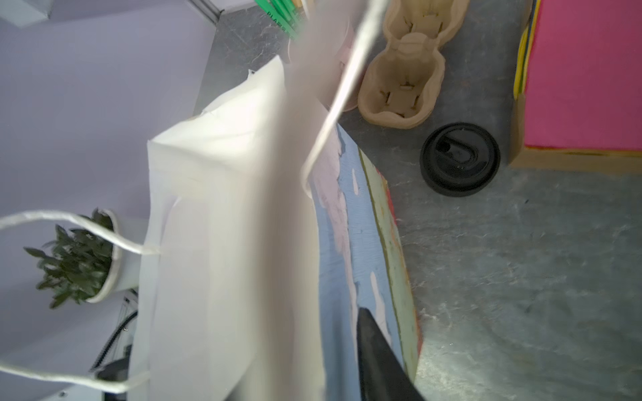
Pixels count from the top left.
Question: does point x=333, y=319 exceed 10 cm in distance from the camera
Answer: no

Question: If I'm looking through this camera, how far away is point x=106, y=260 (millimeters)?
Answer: It's 404 mm away.

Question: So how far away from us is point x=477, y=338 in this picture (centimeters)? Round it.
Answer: Roughly 27 cm from the viewpoint.

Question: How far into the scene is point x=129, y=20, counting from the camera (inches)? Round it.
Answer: About 21 in from the camera.

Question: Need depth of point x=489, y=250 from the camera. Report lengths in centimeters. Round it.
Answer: The camera is 27 cm from point x=489, y=250.

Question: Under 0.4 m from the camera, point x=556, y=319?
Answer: yes

